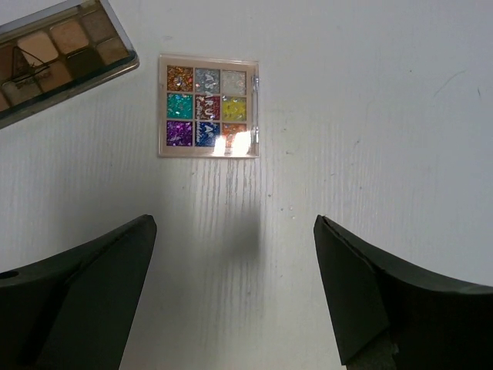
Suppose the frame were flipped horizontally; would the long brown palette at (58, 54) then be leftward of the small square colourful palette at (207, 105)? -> No
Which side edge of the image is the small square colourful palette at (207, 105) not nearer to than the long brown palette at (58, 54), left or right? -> Left
